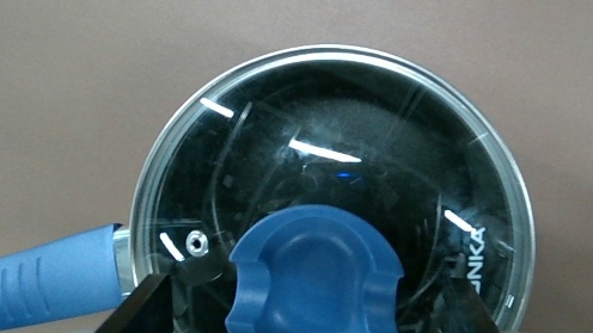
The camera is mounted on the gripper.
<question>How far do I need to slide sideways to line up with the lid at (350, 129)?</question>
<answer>Looks like 1.5 centimetres to the right.</answer>
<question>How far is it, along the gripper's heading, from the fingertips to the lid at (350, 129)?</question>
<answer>3.6 centimetres along the approach axis.</answer>
